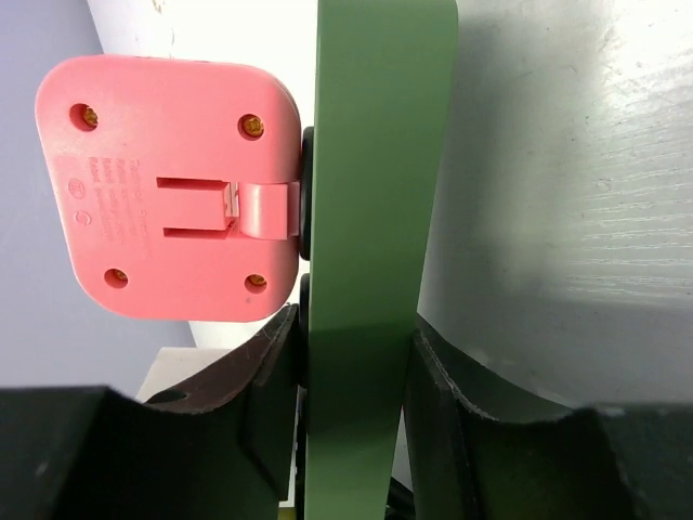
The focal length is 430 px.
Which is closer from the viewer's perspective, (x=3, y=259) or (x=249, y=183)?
(x=249, y=183)

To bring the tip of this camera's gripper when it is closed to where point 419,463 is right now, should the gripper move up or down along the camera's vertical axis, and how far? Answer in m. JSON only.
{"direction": "down", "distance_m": 0.031}

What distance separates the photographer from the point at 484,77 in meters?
0.12

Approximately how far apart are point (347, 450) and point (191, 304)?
0.216ft

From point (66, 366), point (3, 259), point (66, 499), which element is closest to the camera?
point (66, 499)

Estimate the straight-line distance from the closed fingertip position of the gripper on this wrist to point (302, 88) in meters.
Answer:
0.11

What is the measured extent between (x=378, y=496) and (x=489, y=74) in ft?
0.44

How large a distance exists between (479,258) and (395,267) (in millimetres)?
42

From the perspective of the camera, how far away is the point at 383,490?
14.2cm

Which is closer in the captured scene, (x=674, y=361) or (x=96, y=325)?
(x=674, y=361)

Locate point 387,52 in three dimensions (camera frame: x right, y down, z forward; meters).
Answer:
(0.006, -0.044, 0.086)

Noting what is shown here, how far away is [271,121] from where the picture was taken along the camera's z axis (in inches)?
3.67

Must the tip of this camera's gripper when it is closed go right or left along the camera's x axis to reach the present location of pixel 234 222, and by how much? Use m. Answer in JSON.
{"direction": "left", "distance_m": 0.029}

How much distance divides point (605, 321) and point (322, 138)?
0.275 feet

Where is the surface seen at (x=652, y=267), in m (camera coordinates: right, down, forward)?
(0.067, 0.000, 0.095)

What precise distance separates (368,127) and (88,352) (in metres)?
0.65

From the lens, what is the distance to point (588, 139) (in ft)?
0.32

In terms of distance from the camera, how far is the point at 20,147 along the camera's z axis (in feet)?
1.80

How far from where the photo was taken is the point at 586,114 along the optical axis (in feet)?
0.32

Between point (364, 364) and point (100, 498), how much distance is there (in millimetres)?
86

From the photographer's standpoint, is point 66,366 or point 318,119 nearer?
point 318,119

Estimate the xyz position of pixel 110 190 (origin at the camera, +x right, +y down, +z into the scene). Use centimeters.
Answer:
(-5.6, -1.8, 9.7)

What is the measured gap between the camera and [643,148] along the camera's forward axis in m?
0.09

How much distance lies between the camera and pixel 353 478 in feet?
0.46

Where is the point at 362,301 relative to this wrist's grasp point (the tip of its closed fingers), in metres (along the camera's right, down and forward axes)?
(0.003, -0.009, -0.038)

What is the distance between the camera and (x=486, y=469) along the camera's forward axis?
0.184ft

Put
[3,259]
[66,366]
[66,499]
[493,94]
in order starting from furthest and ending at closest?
[66,366] → [3,259] → [493,94] → [66,499]
